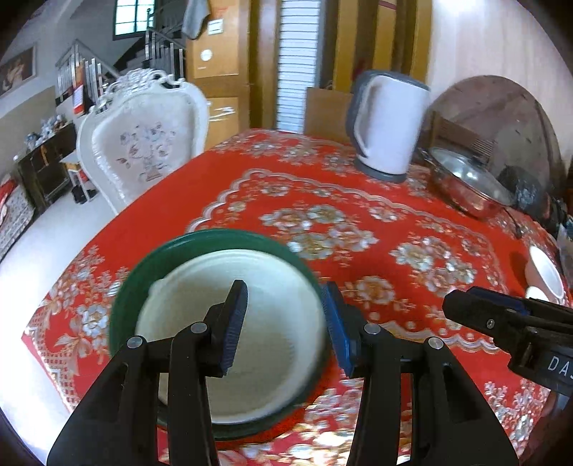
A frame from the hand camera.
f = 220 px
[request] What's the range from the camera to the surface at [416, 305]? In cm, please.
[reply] 23.4
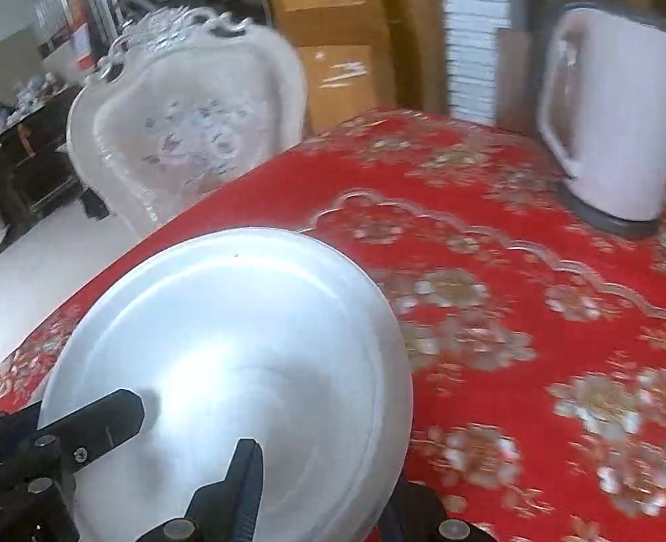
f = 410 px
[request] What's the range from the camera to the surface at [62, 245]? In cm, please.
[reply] 222.4
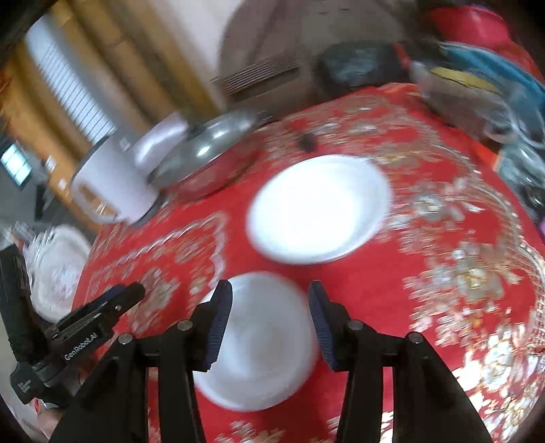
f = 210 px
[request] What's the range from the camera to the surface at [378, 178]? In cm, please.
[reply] 19.8
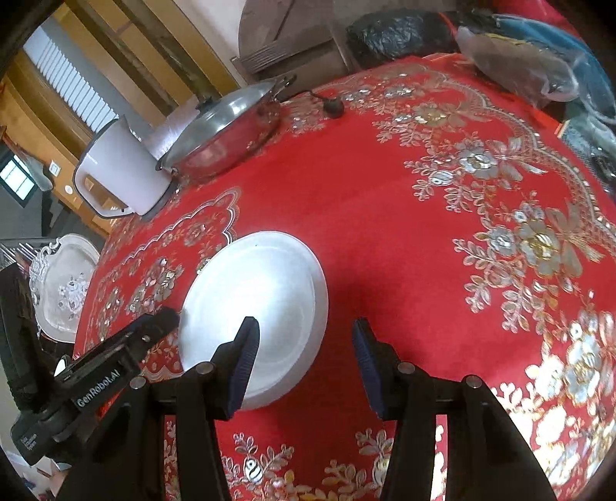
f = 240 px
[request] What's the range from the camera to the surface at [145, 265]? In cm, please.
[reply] 37.2
